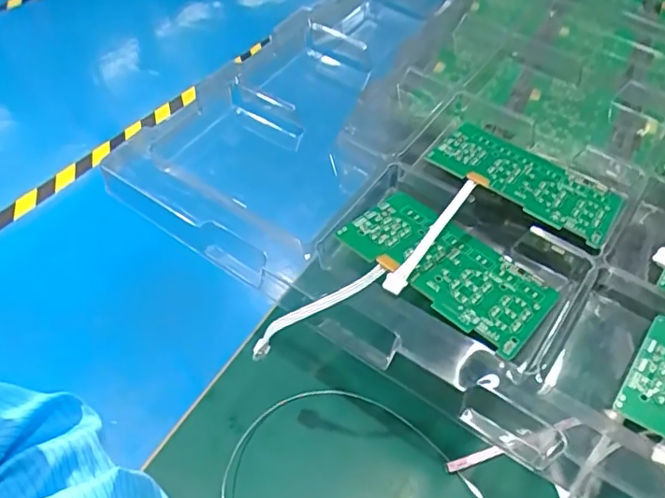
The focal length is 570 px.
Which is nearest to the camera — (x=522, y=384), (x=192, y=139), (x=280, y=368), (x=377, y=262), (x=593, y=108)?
(x=522, y=384)

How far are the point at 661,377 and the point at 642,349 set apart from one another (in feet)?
0.067

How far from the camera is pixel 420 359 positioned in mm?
322

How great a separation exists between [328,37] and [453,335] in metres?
0.327

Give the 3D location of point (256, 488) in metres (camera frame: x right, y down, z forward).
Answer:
(-0.048, 0.153, 0.364)

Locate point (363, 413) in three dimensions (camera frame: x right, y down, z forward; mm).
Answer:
(21, 115, 399)

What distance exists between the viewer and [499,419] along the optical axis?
326 millimetres

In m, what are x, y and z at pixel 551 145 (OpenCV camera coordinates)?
(0.186, -0.088, 0.491)

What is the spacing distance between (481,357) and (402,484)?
0.109m

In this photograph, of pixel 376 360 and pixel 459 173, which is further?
pixel 459 173

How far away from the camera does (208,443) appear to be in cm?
37.1

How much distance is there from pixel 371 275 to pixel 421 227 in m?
0.065

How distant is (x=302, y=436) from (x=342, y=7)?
0.408m

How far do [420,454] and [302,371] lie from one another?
99 mm

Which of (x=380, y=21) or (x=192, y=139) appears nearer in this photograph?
(x=192, y=139)

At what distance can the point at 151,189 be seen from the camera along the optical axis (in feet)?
1.376

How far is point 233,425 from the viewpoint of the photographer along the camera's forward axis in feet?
1.262

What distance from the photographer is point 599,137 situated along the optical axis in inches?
19.98

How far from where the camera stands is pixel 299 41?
0.515 m

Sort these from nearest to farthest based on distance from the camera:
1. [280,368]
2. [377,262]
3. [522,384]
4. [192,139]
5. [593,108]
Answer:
1. [522,384]
2. [377,262]
3. [280,368]
4. [192,139]
5. [593,108]

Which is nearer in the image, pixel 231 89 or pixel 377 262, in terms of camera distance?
pixel 377 262

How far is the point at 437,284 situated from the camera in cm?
35.5

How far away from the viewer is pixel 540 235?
1.259 feet
